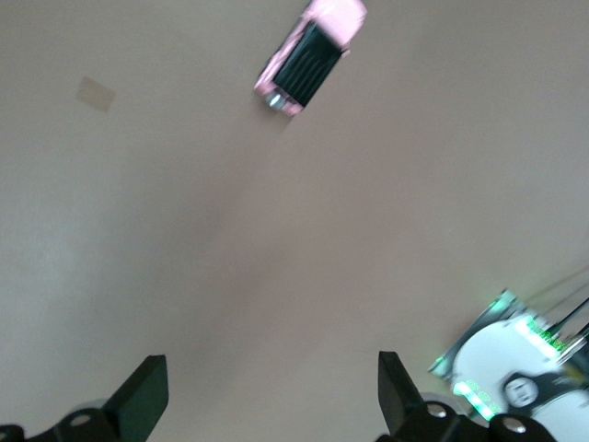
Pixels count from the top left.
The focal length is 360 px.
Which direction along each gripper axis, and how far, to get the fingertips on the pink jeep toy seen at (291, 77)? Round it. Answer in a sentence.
The fingertips need to go 0.00 metres right, 0.19 metres up and 0.21 metres forward.
